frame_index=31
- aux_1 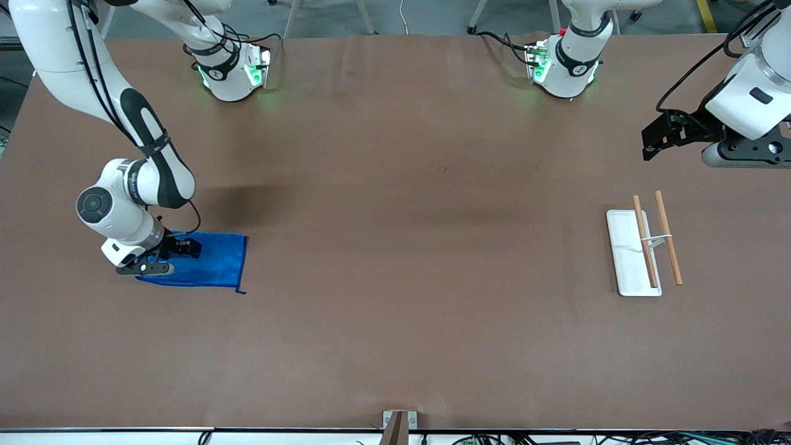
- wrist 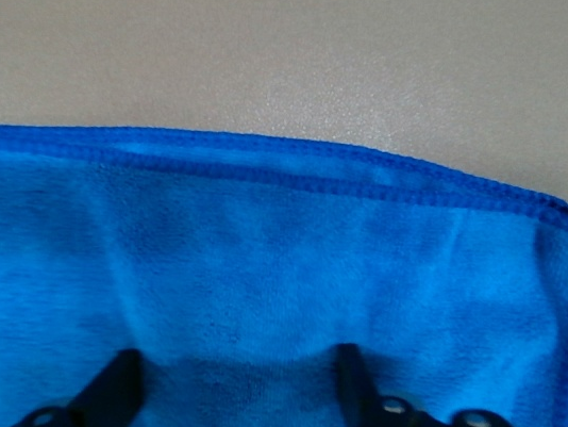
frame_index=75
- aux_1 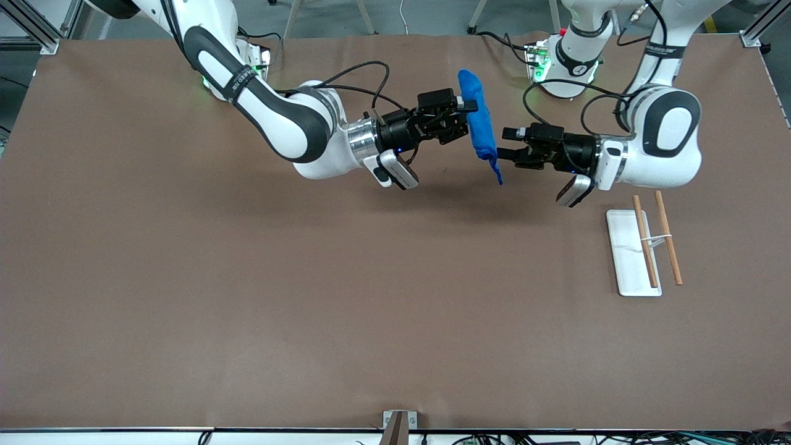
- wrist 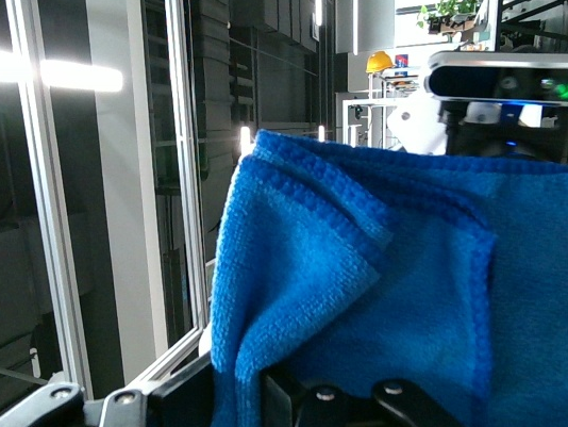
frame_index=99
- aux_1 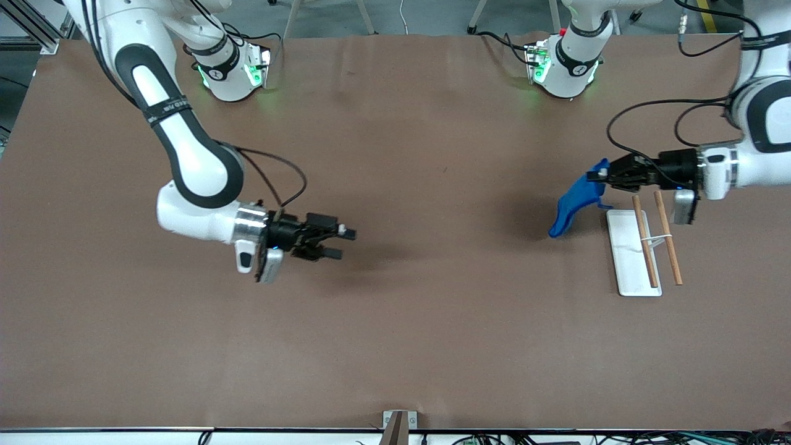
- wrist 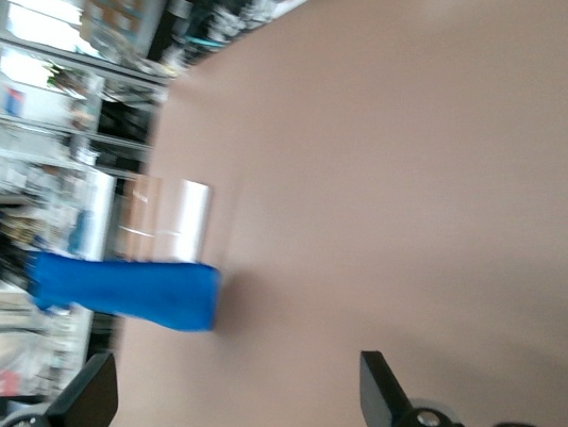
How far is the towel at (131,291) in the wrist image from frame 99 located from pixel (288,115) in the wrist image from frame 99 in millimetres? 343
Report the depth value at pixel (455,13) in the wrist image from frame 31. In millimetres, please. 140
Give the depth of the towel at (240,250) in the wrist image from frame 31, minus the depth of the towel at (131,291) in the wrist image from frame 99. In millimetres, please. -437
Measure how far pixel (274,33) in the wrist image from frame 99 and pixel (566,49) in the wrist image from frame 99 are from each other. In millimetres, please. 493
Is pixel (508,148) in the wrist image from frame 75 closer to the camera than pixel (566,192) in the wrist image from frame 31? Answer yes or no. no
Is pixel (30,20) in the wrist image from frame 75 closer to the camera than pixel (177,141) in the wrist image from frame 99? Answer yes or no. yes
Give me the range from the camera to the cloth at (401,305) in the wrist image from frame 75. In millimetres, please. 131
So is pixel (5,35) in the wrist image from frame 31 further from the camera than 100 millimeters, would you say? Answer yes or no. yes
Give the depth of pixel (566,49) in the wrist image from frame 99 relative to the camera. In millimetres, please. 304
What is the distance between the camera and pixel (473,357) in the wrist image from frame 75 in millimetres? 128
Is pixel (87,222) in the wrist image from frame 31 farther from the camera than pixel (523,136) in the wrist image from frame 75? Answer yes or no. no
